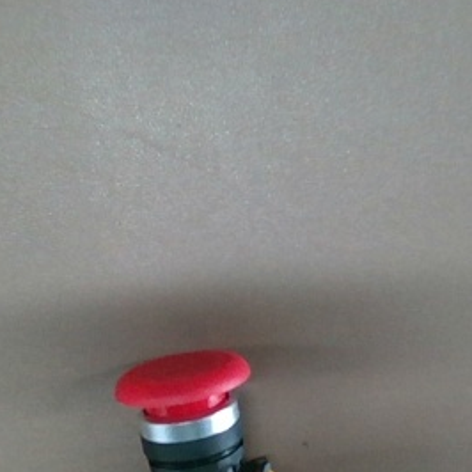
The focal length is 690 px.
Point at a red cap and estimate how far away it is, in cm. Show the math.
Pixel: (183, 385)
Opposite edges: (115, 396), (247, 377)
Size in pixels = √((247 - 115)² + (396 - 377)²) = 133 px
True size ≈ 3.7 cm
Depth = focal length · true size / size in pixels = 690 · 3.7 / 133 = 19.2 cm
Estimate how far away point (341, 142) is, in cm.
20.4
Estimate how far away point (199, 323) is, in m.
0.213
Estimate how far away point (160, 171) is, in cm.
20.5
